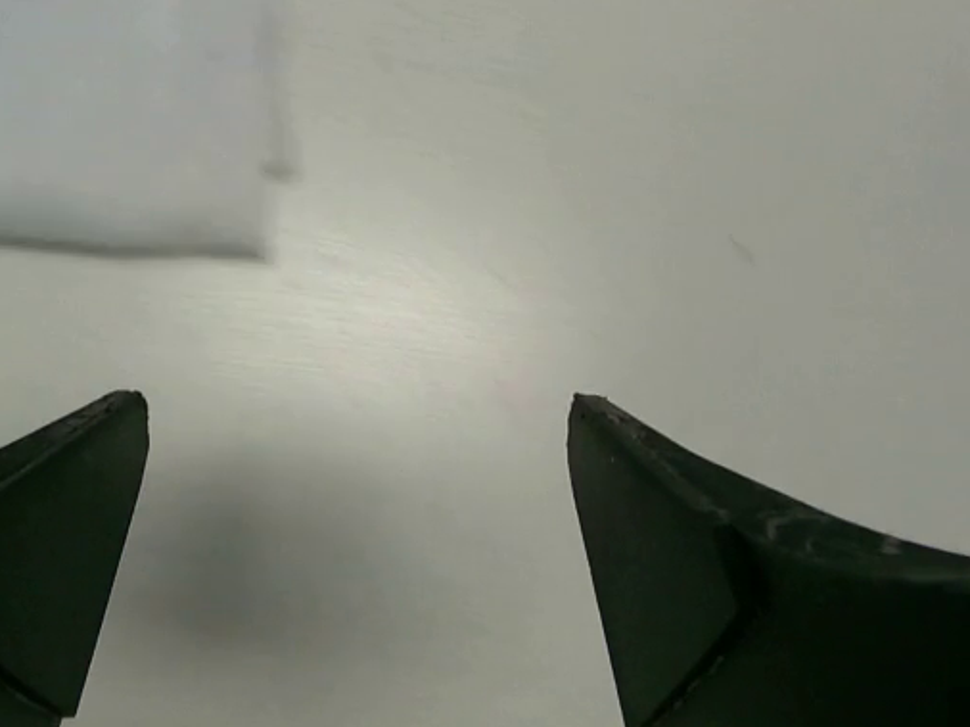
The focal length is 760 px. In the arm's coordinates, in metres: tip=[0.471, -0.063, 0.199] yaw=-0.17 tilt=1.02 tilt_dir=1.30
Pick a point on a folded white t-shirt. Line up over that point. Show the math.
Folded white t-shirt: pixel (14, 50)
Spot straight below the gripper: (299, 416)
Gap right in the picture ≈ -0.128 m
Gap up in the picture ≈ 0.157 m
Picture right, in the arm's axes = (cos(yaw), sin(yaw)) = (cos(-0.17), sin(-0.17)) = (0.986, -0.169)
Picture up, in the arm's axes = (-sin(yaw), cos(yaw)) = (0.169, 0.986)
Move = gap right × picture right + gap up × picture up = -0.128 × (0.986, -0.169) + 0.157 × (0.169, 0.986) = (-0.100, 0.176) m
Goal = tip + move = (0.471, -0.063) + (-0.100, 0.176) = (0.371, 0.113) m
Length of the move = √((-0.100)² + 0.176²) = 0.202 m
Already lined up (within 0.02 m)? 0.202 ≥ 0.02, so no
